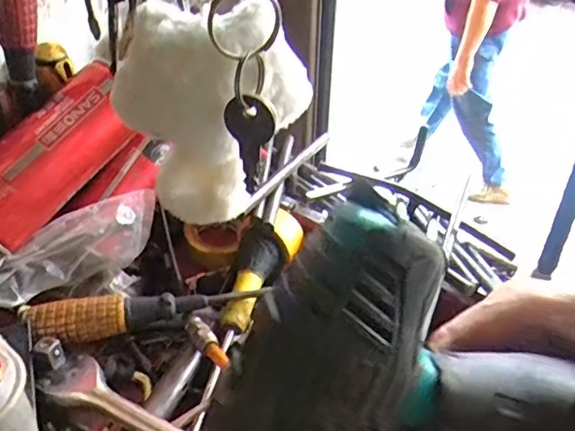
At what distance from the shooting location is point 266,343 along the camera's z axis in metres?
0.184

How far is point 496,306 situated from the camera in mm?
245

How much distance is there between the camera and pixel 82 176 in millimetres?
391

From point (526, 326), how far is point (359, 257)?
0.110 meters

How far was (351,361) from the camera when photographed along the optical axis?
17.8 cm

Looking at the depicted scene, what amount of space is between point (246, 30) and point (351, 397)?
13.4 centimetres

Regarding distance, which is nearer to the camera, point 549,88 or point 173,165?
point 173,165

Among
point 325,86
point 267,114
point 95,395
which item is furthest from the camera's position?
point 325,86

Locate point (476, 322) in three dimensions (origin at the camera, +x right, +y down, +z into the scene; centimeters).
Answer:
(8.5, 4.8, 24.5)

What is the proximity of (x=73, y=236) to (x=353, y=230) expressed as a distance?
0.273m

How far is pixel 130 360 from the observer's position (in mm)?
387

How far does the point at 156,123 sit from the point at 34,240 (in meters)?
0.218

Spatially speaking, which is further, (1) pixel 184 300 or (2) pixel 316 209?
(2) pixel 316 209

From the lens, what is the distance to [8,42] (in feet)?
1.203

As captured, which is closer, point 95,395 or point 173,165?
point 173,165

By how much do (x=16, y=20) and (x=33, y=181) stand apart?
0.347 ft

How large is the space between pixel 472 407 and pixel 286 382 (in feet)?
0.239

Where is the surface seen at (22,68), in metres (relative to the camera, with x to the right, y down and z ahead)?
(-0.185, -0.102, 0.379)

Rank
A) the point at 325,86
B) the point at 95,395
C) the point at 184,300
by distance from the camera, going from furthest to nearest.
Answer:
1. the point at 325,86
2. the point at 184,300
3. the point at 95,395

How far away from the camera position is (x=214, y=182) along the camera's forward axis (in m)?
0.230

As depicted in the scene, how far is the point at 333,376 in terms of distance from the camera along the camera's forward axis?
17.8cm

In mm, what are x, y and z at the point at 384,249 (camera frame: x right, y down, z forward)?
(31, 11, 174)

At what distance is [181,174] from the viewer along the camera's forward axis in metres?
0.228
